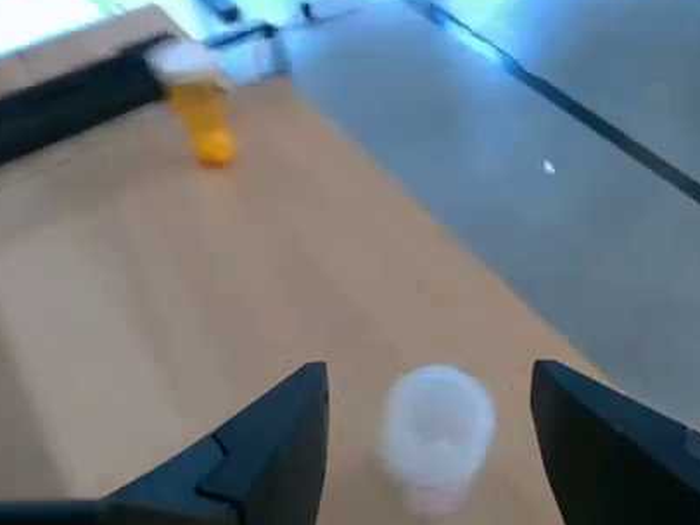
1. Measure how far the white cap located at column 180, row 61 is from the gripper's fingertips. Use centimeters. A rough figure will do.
22 cm.
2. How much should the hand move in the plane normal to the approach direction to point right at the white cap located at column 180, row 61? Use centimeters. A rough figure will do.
10 cm to the left, 6 cm up.
